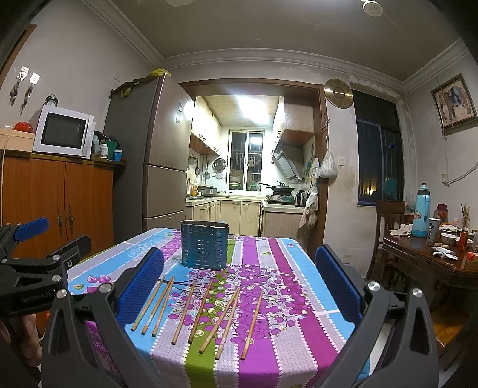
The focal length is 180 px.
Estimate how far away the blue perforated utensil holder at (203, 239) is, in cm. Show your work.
True size ≈ 14.1 cm
Edge pixels: (181, 243), (227, 246)
Size in the image = √((227 - 181)² + (246 - 243)²) = 46 px
Depth = focal length × true size / size in the image = 180 × 14.1 / 46 = 55.2 cm
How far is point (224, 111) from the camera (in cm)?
301.7
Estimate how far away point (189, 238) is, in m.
0.525
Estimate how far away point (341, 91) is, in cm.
149.2
